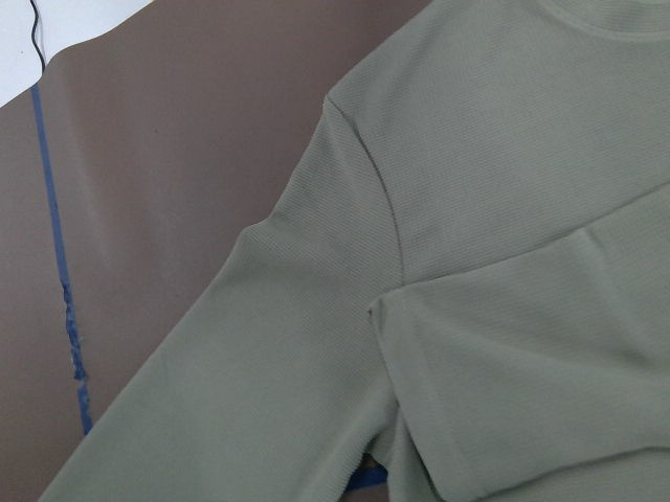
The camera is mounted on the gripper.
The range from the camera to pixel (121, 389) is 36.6 centimeters.
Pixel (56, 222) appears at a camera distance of 41.9 centimeters.
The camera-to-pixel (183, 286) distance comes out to 35.7 centimeters.
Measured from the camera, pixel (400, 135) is 30.8 centimeters away.
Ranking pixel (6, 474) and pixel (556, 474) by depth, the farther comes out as pixel (6, 474).
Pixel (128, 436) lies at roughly 35.7 centimeters from the camera.
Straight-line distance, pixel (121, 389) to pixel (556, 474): 30.0 centimeters.
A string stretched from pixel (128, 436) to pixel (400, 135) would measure 29.1 centimeters.
